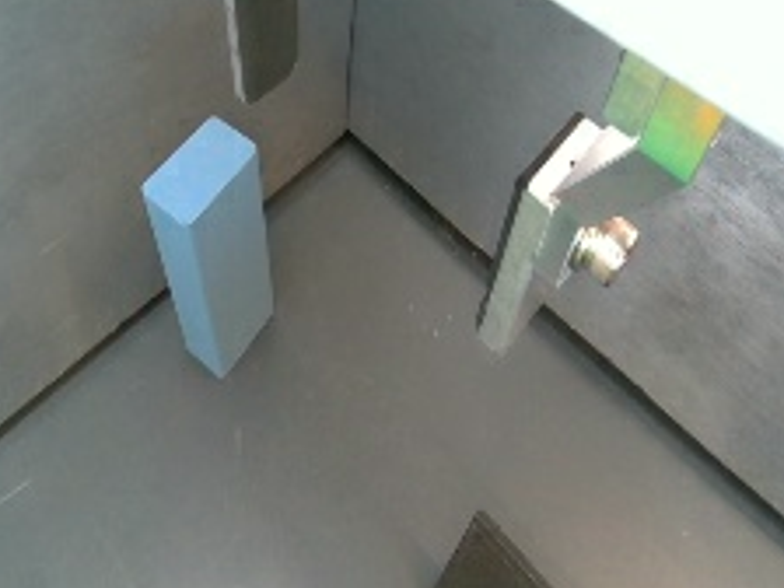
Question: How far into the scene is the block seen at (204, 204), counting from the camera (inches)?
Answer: The block seen at (204, 204) sits about 9.8in away.

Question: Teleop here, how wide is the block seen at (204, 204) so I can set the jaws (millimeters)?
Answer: 53mm, roughly.

